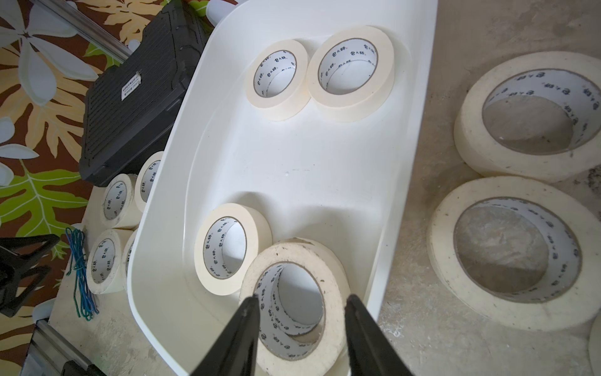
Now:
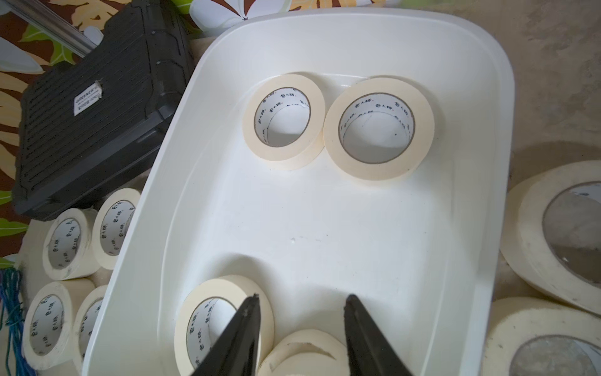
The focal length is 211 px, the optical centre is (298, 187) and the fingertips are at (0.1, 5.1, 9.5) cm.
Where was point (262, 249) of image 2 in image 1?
[263, 185]
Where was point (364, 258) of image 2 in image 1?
[344, 178]
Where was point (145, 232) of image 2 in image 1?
[170, 177]
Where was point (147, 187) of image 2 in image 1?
[170, 139]
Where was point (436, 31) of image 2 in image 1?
out of view
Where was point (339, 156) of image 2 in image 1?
[319, 94]
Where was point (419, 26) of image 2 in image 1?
out of view
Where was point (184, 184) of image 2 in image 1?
[200, 137]
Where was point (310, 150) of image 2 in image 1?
[297, 95]
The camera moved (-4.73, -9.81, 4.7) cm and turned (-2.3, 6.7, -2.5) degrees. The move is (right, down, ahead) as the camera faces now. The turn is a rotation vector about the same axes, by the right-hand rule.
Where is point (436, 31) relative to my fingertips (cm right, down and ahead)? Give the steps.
In image 1: out of view, so can't triangulate
Depth by eye ≈ 19.1 cm
Right of the camera ≈ 12.5 cm
Down from the camera ≈ -13.1 cm
From the fingertips = (right, down, depth) - fingertips = (12.5, -13.1, 19.1) - (0.1, 5.1, 9.5) = (12.4, -18.2, 9.6) cm
Between the fingers? no
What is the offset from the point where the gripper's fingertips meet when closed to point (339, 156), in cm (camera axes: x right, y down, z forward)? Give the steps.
In image 1: (319, 94)
Lens distortion: small, but non-square pixels can throw off triangulation
Depth by eye ≈ 24.0 cm
Right of the camera ≈ 4.6 cm
Down from the camera ≈ -3.3 cm
From the fingertips = (right, down, depth) - fingertips = (4.6, -3.3, 24.0) - (0.1, 5.1, 9.5) = (4.5, -8.4, 14.5) cm
Between the fingers? no
